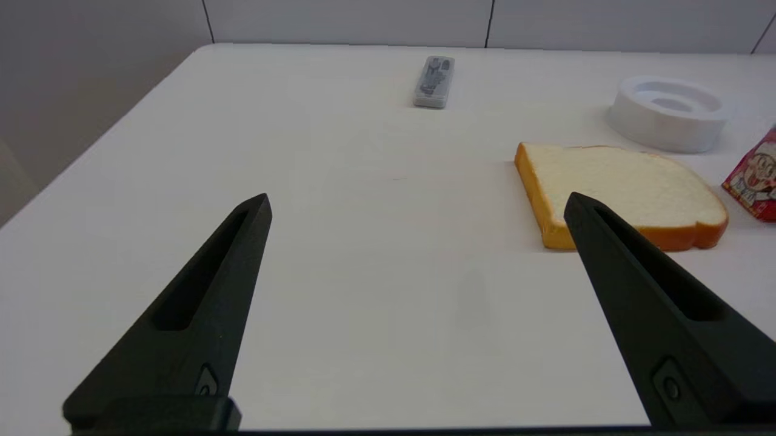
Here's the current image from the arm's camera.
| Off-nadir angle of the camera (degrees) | 49 |
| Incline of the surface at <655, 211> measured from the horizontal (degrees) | 1 |
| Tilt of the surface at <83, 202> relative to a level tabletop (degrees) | 0 |
